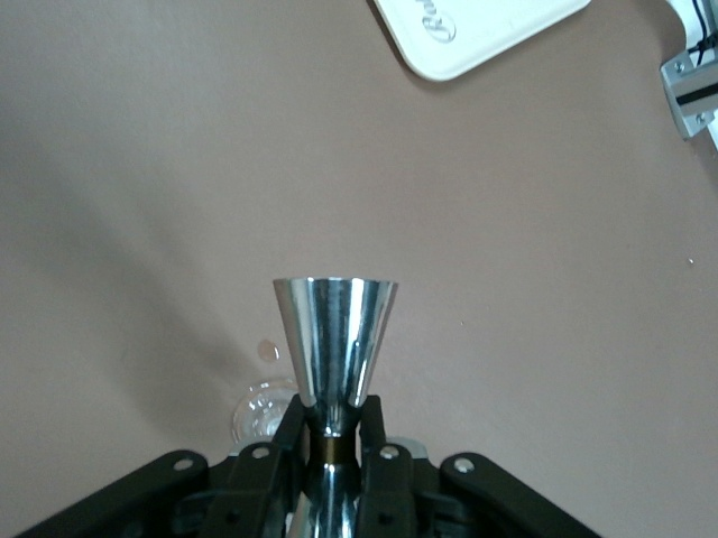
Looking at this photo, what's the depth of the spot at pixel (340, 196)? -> Looks like 34.8 centimeters.
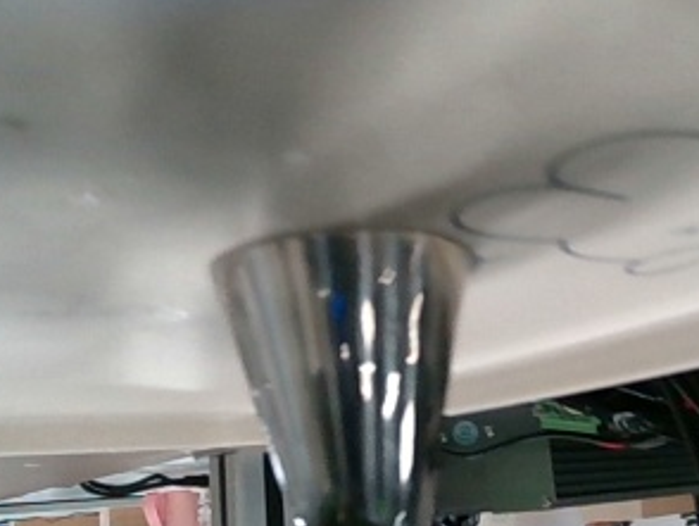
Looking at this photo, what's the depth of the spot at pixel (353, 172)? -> Looks like 10.6 centimeters.
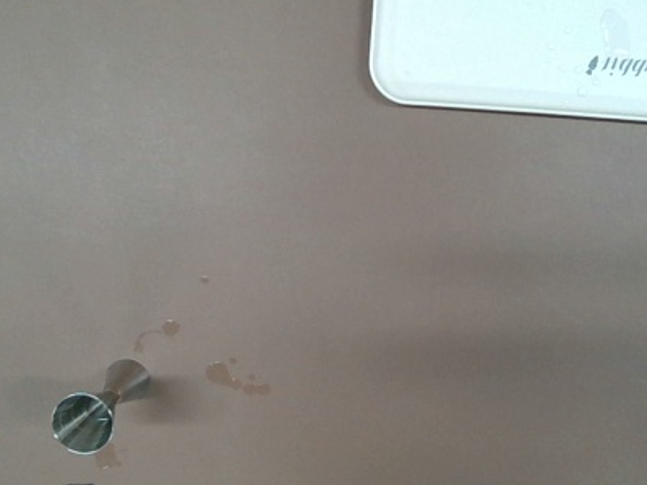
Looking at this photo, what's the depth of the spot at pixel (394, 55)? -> Looks like 55.0 centimeters.
